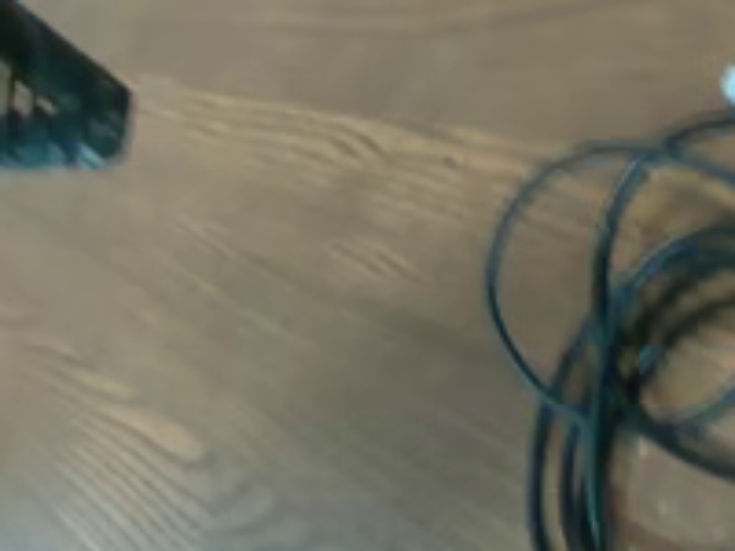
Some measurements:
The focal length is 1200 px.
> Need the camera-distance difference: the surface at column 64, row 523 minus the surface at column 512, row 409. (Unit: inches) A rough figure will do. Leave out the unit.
10
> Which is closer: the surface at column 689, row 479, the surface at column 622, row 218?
surface at column 689, row 479
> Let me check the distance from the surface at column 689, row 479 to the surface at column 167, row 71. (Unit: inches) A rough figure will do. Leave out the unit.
19
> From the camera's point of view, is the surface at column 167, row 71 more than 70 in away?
No
